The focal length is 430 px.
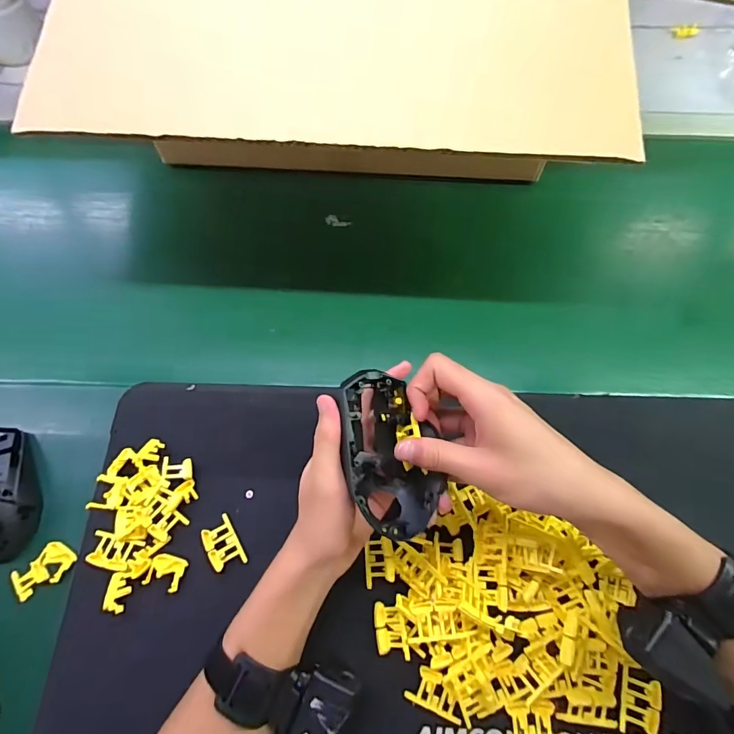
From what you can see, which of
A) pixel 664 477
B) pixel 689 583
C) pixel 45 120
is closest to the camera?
pixel 689 583

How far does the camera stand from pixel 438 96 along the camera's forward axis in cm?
40.0

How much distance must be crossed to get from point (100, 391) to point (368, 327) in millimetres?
487

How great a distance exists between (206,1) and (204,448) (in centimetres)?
40.0

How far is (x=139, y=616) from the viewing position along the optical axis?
0.349 meters

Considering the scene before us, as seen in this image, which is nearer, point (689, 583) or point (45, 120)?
point (689, 583)

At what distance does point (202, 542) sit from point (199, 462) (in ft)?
0.234

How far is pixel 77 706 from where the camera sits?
1.066ft

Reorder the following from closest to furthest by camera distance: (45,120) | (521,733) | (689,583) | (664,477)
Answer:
(689,583) → (521,733) → (45,120) → (664,477)

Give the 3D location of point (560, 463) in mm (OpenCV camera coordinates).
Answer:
(125, 62, 277)

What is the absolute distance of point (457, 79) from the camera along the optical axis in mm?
390

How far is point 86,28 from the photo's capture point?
14.37 inches

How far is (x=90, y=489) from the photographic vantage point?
15.61 inches

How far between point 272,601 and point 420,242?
0.597 m

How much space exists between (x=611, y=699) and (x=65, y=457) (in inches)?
19.88

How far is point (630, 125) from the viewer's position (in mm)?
342

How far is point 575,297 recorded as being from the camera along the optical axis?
63.9 centimetres

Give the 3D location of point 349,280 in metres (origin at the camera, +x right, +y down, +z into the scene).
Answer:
(-0.032, -0.159, 0.787)

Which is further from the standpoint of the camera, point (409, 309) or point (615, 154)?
point (409, 309)

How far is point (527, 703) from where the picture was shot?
1.044 ft

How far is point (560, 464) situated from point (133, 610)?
352mm

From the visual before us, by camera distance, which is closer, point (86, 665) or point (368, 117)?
point (86, 665)

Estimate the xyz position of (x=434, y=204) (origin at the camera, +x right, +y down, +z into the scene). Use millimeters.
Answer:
(109, -263, 695)
